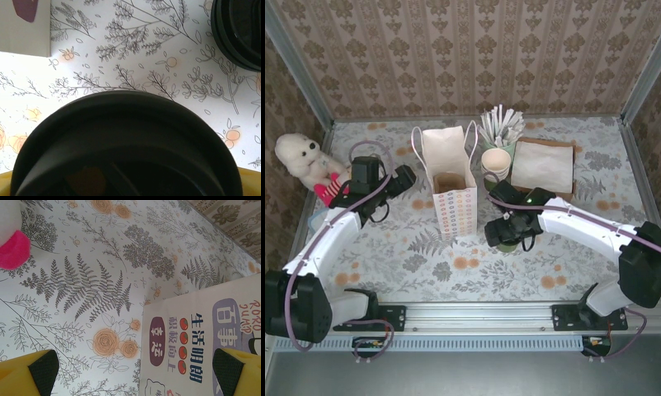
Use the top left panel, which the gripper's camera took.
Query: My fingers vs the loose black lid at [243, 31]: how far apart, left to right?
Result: It's 9.3 cm to the right.
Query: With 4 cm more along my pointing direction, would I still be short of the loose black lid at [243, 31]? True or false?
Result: True
